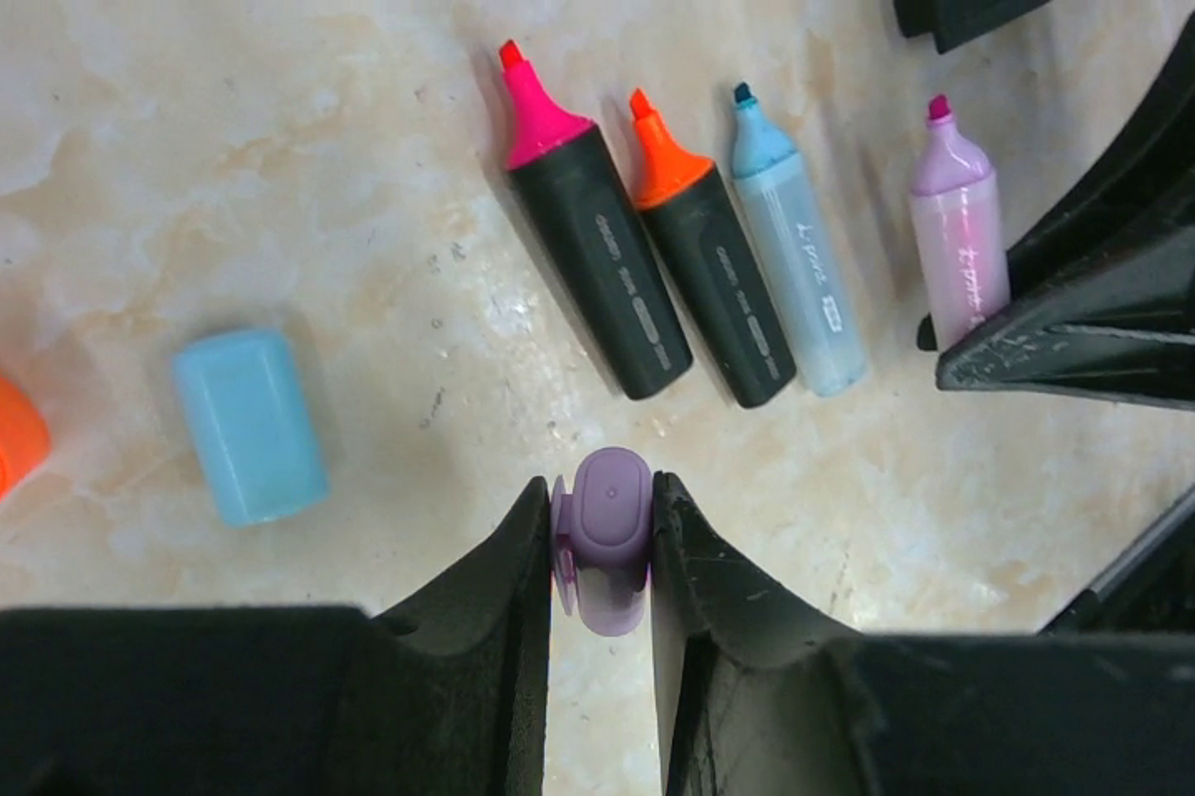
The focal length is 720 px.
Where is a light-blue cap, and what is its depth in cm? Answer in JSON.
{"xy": [236, 372], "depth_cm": 14.8}
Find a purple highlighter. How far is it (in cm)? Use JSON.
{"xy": [603, 513], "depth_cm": 12.3}
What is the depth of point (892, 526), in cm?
28.2
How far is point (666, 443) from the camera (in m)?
0.224
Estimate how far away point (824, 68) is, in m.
0.235
